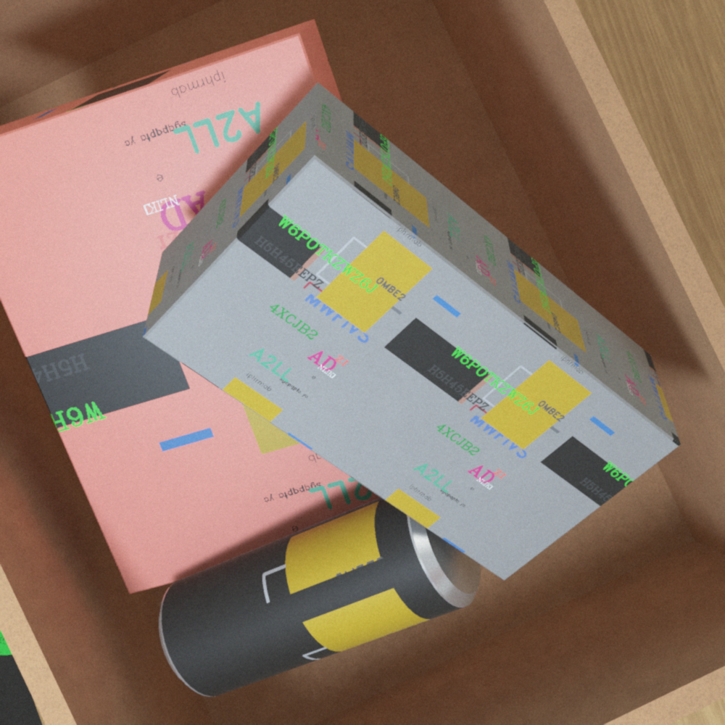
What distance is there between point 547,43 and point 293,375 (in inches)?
6.94

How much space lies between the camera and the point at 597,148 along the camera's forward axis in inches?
20.46

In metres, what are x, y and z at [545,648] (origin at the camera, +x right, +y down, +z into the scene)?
(0.090, 0.140, 0.634)

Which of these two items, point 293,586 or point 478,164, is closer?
point 293,586

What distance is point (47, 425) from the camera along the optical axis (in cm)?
65.6

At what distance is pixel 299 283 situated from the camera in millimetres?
433

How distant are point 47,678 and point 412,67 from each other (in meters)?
0.387

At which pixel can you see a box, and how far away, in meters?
[407,341], 0.447 meters

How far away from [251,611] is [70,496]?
0.488 ft

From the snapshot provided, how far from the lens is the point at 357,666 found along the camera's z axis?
706 millimetres

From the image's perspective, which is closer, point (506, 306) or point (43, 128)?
point (506, 306)

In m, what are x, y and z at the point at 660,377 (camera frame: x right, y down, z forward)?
(0.138, 0.007, 0.602)

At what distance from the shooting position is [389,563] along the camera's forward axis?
1.649 ft

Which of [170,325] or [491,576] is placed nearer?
[170,325]

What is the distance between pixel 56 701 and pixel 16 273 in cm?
17.3

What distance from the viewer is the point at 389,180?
1.445ft

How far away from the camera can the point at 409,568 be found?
49.9cm

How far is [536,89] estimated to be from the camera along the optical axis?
572 millimetres
